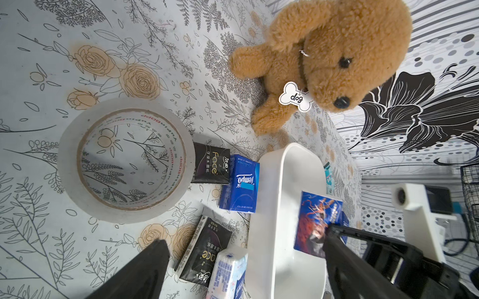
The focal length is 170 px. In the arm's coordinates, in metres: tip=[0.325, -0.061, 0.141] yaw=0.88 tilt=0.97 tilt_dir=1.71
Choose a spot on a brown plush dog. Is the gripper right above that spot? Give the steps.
Brown plush dog: pixel (351, 36)
Spot straight below the gripper: (159, 215)
Offset right in the picture ~ 0.121 m
Offset up in the picture ~ 0.177 m
Picture right, in the arm's axes = (cos(yaw), sin(yaw)) = (cos(0.88), sin(0.88)) = (0.637, 0.771)
Picture up, in the arm's axes = (-sin(yaw), cos(yaw)) = (-0.771, 0.637)
Move = offset right * picture right + offset up * picture up = 0.121 * (0.637, 0.771) + 0.177 * (-0.771, 0.637) = (-0.059, 0.206) m
Target = tip + move = (0.325, -0.061) + (-0.059, 0.206) = (0.266, 0.145) m
Length of the move = sqrt((-0.059)**2 + 0.206**2) = 0.214 m
Lined up (within 0.02 m)? 0.214 >= 0.02, so no
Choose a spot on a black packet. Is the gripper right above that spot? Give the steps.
Black packet: pixel (212, 169)
Spot straight below the gripper: (159, 215)
Offset right in the picture ~ 0.051 m
Offset up in the picture ~ 0.048 m
Picture right, in the arm's axes = (cos(yaw), sin(yaw)) = (cos(0.88), sin(0.88)) = (0.637, 0.771)
Picture up, in the arm's axes = (-sin(yaw), cos(yaw)) = (-0.771, 0.637)
Move = offset right * picture right + offset up * picture up = 0.051 * (0.637, 0.771) + 0.048 * (-0.771, 0.637) = (-0.005, 0.070) m
Target = tip + move = (0.325, -0.061) + (-0.005, 0.070) = (0.320, 0.009) m
Length of the move = sqrt((-0.005)**2 + 0.070**2) = 0.070 m
Lined up (within 0.02 m)? 0.070 >= 0.02, so no
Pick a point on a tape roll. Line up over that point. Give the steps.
Tape roll: pixel (127, 150)
Spot straight below the gripper: (159, 215)
Offset right in the picture ~ -0.037 m
Offset up in the picture ~ 0.065 m
Picture right, in the arm's axes = (cos(yaw), sin(yaw)) = (cos(0.88), sin(0.88)) = (0.637, 0.771)
Picture up, in the arm's axes = (-sin(yaw), cos(yaw)) = (-0.771, 0.637)
Move = offset right * picture right + offset up * picture up = -0.037 * (0.637, 0.771) + 0.065 * (-0.771, 0.637) = (-0.074, 0.013) m
Target = tip + move = (0.325, -0.061) + (-0.074, 0.013) = (0.251, -0.048) m
Length of the move = sqrt((-0.074)**2 + 0.013**2) = 0.075 m
Already lined up (within 0.02 m)? 0.075 >= 0.02, so no
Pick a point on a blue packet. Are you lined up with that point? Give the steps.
Blue packet: pixel (320, 209)
Spot straight below the gripper: (159, 215)
Offset right in the picture ~ 0.164 m
Offset up in the picture ~ 0.001 m
Picture right, in the arm's axes = (cos(yaw), sin(yaw)) = (cos(0.88), sin(0.88)) = (0.637, 0.771)
Picture up, in the arm's axes = (-sin(yaw), cos(yaw)) = (-0.771, 0.637)
Move = offset right * picture right + offset up * picture up = 0.164 * (0.637, 0.771) + 0.001 * (-0.771, 0.637) = (0.104, 0.127) m
Target = tip + move = (0.325, -0.061) + (0.104, 0.127) = (0.429, 0.066) m
Length of the move = sqrt(0.104**2 + 0.127**2) = 0.164 m
Lined up (within 0.02 m)? 0.164 >= 0.02, so no
